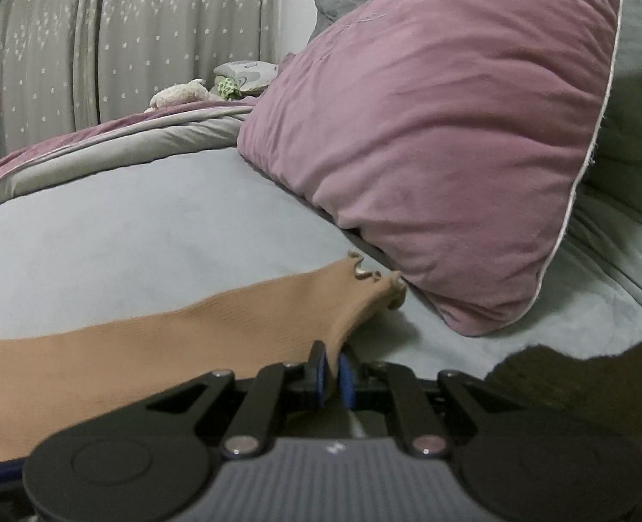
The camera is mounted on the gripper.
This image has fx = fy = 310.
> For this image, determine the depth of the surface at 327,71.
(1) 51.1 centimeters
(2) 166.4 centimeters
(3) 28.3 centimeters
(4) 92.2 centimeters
(3) 28.3 centimeters
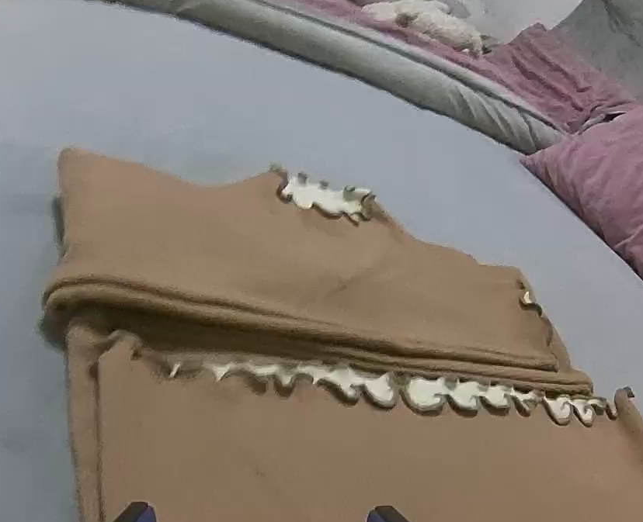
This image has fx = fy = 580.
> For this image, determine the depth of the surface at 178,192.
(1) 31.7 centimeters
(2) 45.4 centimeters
(1) 31.7 centimeters
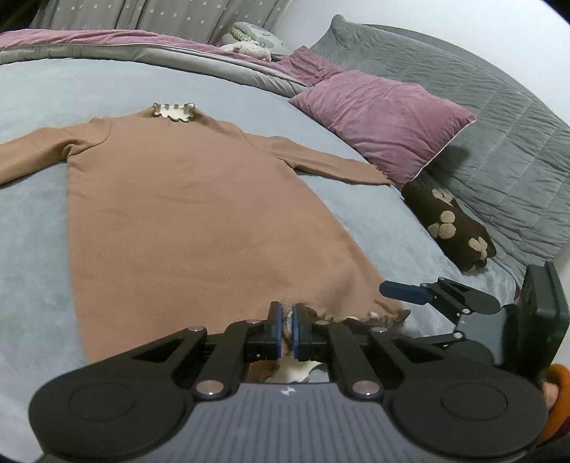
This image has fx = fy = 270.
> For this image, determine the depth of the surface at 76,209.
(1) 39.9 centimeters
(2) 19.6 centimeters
(2) 19.6 centimeters
